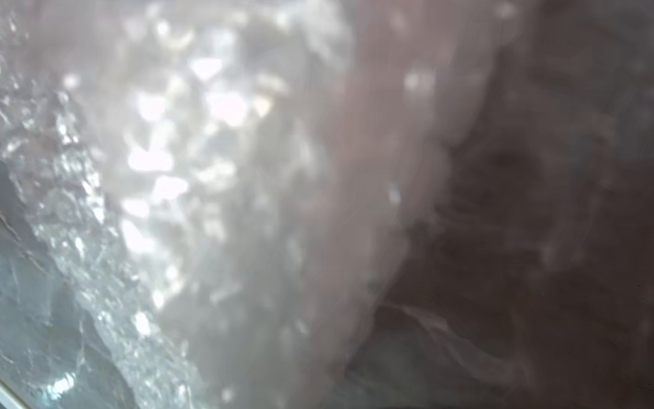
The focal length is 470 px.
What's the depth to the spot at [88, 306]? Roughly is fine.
About 12 cm

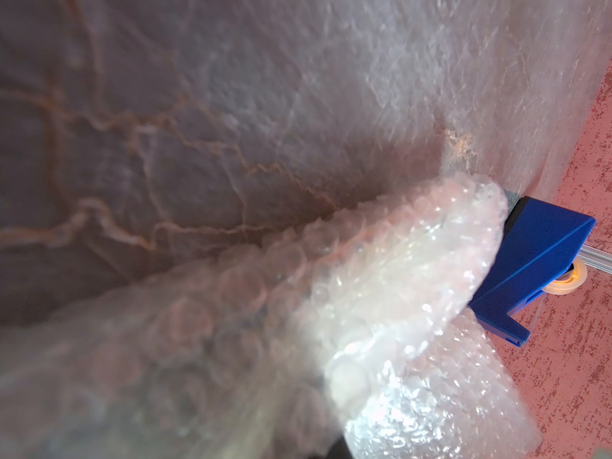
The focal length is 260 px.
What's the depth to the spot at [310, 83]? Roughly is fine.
About 6 cm

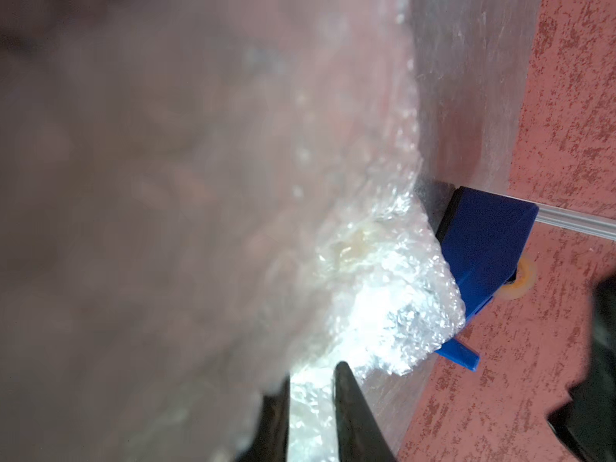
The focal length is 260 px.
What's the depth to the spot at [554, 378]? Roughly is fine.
About 57 cm

